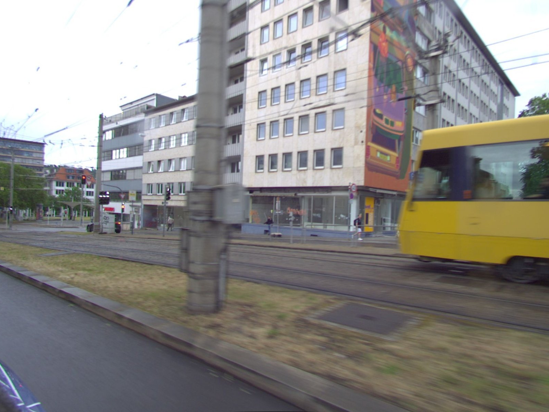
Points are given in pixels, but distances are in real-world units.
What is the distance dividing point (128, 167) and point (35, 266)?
138 feet

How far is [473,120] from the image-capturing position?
749 centimetres

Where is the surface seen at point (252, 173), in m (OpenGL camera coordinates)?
(-2.00, 2.84, -30.39)

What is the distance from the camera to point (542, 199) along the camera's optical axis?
665 centimetres

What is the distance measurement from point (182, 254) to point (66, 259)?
3.59m

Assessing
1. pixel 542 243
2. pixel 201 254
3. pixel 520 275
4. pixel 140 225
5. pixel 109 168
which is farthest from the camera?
pixel 109 168

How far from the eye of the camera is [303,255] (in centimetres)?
1193

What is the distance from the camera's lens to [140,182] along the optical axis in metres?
45.7

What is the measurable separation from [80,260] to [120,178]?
141ft

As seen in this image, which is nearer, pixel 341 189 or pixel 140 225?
pixel 341 189

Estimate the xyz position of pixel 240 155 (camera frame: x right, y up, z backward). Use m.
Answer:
(-3.18, 4.53, -31.54)

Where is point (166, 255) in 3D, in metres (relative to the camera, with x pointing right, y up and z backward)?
(-3.75, -1.66, -11.93)

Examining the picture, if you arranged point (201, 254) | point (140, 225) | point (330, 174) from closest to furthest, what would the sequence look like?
point (201, 254) < point (330, 174) < point (140, 225)

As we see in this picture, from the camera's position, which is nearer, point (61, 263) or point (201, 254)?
point (61, 263)

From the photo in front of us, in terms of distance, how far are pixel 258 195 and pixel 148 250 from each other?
17.2 metres

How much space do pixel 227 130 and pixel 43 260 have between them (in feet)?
27.4

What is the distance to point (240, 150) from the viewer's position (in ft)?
104

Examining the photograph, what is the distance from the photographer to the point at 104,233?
28517mm

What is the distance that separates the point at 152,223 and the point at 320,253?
38089mm

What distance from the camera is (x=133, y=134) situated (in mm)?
49197

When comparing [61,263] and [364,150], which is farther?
[364,150]

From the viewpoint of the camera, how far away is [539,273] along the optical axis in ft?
22.6

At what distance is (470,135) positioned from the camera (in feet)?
24.6
